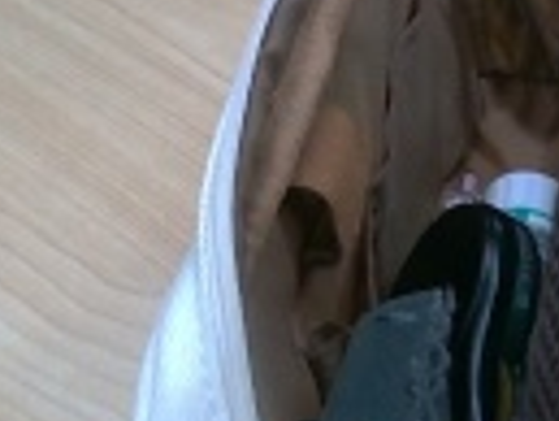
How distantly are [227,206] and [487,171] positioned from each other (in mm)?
160

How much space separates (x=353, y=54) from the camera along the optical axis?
0.636ft

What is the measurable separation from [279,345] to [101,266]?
14.1cm

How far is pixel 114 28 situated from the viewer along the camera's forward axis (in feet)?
1.24

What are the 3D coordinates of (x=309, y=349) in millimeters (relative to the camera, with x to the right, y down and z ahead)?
(6, 25, 174)

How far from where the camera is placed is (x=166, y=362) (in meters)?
0.13

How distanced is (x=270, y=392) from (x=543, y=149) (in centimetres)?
17.6

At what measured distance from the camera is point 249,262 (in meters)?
0.14

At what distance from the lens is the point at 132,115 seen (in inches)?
13.30

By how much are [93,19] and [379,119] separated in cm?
20.4

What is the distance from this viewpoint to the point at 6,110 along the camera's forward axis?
349 millimetres

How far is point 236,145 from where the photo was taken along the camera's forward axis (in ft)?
0.49

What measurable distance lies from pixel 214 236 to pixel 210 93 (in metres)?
0.21

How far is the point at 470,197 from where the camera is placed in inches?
10.77

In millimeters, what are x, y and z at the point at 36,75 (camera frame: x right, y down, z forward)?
(-80, -45, 361)

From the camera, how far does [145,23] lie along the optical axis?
37.6cm

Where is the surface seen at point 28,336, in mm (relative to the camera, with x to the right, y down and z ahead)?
(-66, 35, 275)
